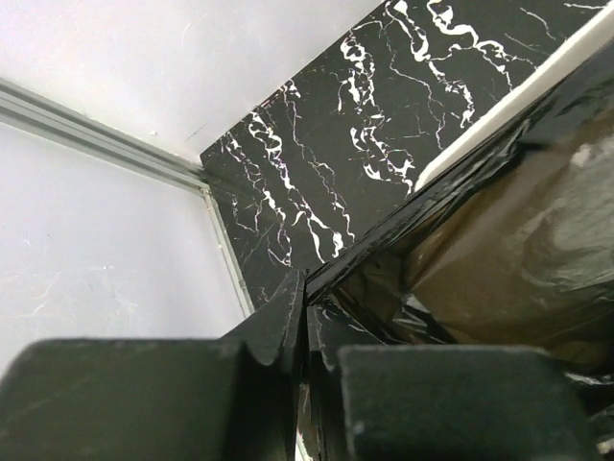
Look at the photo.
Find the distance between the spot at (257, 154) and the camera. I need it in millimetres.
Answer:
527 millimetres
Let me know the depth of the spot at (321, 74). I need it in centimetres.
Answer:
49.8 centimetres
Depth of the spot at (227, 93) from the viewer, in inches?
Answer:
19.9 inches
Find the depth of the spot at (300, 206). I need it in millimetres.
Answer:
476 millimetres
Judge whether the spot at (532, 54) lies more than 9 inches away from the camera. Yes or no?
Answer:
yes
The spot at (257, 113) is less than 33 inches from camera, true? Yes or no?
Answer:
yes
